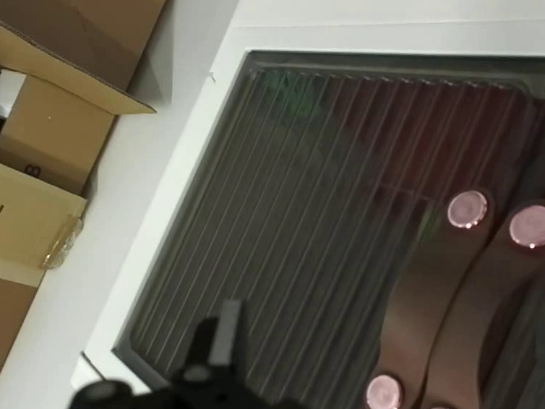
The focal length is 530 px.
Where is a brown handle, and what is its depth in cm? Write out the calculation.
Position in the image: (443, 257)
Edges: (393, 291), (445, 313)
Size in pixels = √((445 − 393)² + (313 − 291)²) = 56 px
True size ≈ 2.1 cm
Depth = focal length × true size ÷ size in pixels = 530 × 2.1 ÷ 56 = 19.9 cm
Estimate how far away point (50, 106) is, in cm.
94.5
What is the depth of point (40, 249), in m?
0.973
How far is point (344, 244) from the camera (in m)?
0.233
